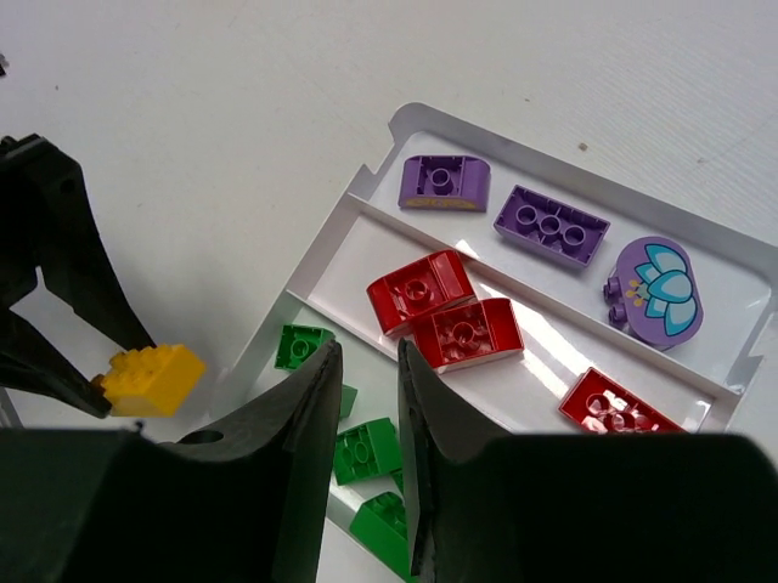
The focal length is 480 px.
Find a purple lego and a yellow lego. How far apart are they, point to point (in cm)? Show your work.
Purple lego: at (452, 182), depth ≈ 33.5 cm
Yellow lego: at (150, 381), depth ≈ 23.0 cm
Gap across the image ≈ 20.2 cm
Depth gap = 33.5 - 23.0 = 10.5 cm
Straight-line distance = sqrt(gap across the image^2 + depth gap^2) = sqrt(20.2^2 + 10.5^2) = 22.8 cm
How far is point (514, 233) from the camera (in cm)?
30.3
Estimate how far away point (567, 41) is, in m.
0.349
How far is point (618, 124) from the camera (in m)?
0.326
